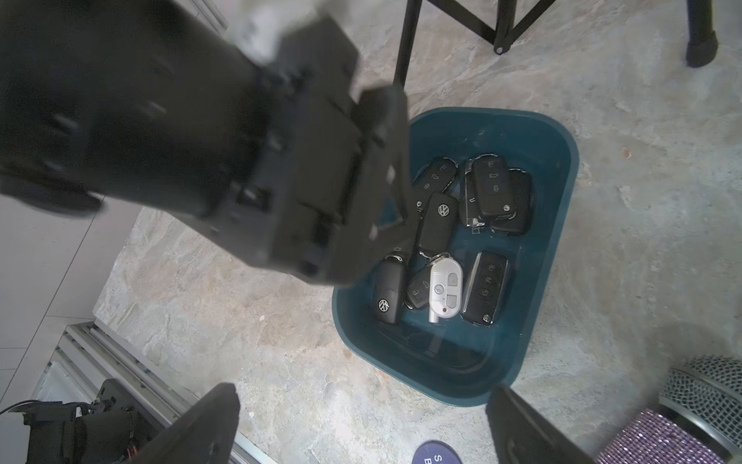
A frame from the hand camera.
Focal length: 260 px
What translation of the gripper, in its own frame, lands the fingertips on the black VW key at (436, 178)?
1) 8.6 centimetres to the right, then 1.4 centimetres up, then 24.4 centimetres forward
2) 8.6 centimetres to the left, then 1.4 centimetres up, then 24.4 centimetres forward
=> 1
How far is the white remote from the end of the gripper fingers?
1) 28.3 centimetres
2) 18.5 centimetres
=> 2
What is the lateral distance, with direction, from the gripper tips to the car key at (488, 276)?
1) 12.2 centimetres to the right
2) 12.2 centimetres to the left
=> 1
How far does the arm still need to advance before the fingertips are even with the car key at (488, 276)?
1) 15.3 centimetres
2) 7.2 centimetres
=> 1
